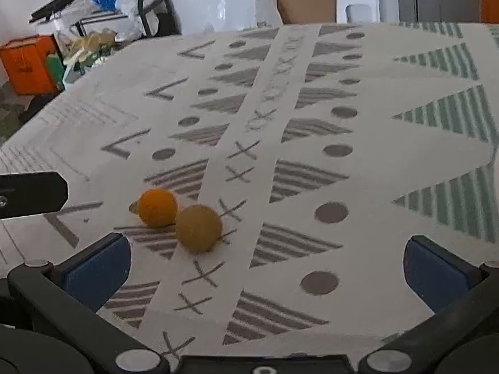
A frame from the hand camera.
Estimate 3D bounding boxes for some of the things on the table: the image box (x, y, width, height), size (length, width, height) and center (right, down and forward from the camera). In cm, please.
brown round fruit: [176, 205, 47, 49]; [2.4, 1.8, 2.0]; [-2.8, 2.6, 24.3] cm

